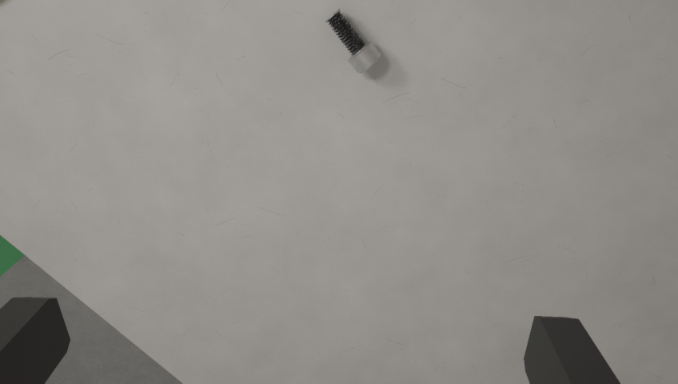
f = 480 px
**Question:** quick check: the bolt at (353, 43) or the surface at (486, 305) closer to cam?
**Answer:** bolt at (353, 43)

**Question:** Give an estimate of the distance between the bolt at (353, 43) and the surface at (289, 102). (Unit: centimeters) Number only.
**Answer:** 6.2

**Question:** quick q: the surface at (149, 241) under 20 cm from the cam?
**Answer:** nope

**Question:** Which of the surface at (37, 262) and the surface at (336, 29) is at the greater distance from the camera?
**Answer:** surface at (37, 262)

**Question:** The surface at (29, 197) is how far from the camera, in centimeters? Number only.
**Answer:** 37.2

